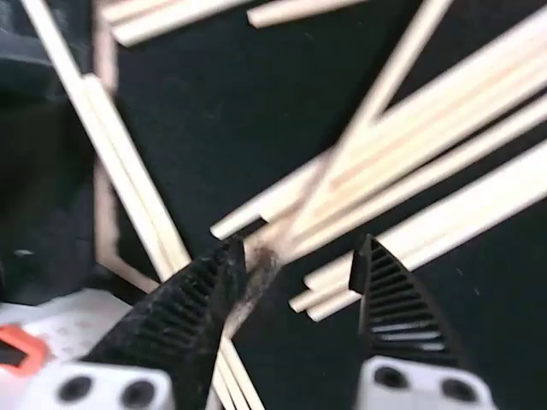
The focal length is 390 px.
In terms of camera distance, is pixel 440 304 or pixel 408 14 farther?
pixel 440 304

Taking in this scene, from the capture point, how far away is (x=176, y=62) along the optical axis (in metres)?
0.132

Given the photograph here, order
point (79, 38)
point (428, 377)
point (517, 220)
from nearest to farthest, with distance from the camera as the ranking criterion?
point (428, 377)
point (79, 38)
point (517, 220)

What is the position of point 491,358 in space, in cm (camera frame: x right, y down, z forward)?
(10.7, 7.6, 18.6)

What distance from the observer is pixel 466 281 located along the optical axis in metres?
0.170

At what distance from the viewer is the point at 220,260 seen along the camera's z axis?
4.60 inches

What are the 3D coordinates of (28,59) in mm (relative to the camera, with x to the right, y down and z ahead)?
(-79, -46, 127)

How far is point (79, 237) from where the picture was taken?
0.495 ft

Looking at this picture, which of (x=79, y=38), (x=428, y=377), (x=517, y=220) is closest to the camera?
(x=428, y=377)

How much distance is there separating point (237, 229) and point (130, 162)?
0.156 ft

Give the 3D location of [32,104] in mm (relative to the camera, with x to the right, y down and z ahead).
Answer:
(-77, -31, 128)

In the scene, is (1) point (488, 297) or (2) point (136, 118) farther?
(1) point (488, 297)

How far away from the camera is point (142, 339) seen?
0.088 metres

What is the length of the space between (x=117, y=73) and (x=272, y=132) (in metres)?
0.057

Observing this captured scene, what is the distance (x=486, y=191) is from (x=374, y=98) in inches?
2.38

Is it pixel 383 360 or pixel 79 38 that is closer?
pixel 383 360

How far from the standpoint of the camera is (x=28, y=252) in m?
0.152

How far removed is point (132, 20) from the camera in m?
0.126

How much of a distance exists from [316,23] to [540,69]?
8.3 cm

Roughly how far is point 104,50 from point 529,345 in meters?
0.222

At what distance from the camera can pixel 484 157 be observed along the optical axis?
150 millimetres

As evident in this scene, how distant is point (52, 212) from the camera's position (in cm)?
14.5

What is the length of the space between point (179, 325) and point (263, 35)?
0.095 meters
